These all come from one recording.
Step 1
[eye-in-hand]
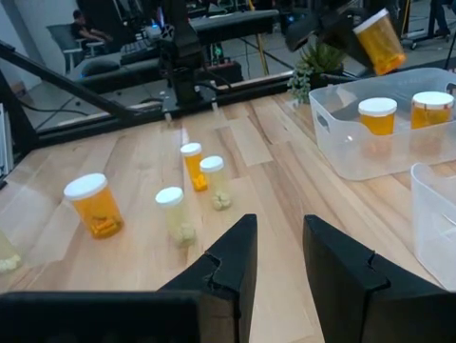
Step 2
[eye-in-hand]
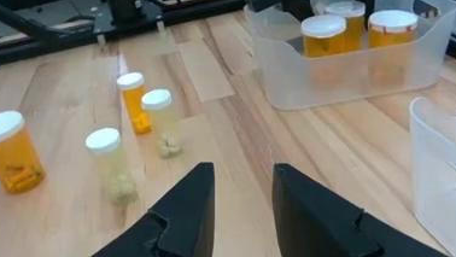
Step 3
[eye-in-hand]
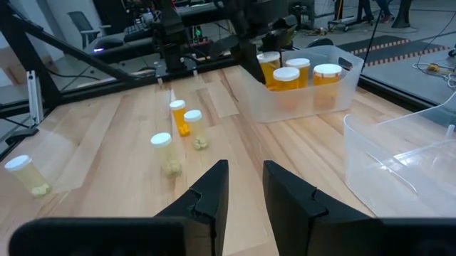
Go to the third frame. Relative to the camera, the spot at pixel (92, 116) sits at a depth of 21.7 inches.
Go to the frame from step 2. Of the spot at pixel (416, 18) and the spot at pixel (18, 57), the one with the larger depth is the spot at pixel (18, 57).
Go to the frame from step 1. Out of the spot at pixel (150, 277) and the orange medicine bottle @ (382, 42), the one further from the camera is the orange medicine bottle @ (382, 42).
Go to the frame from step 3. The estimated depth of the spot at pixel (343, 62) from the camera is 16.8 inches.
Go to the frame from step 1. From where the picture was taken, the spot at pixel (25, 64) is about 24.7 inches away.
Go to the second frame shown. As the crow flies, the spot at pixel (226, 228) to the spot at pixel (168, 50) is 15.0 inches.
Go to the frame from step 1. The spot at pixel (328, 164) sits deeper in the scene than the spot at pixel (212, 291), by 13.5 inches.
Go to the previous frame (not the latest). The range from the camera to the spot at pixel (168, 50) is 23.5 inches.
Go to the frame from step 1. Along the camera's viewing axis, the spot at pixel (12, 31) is 171.0 inches out.
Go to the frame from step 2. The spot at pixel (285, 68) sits 14.7 inches from the camera.
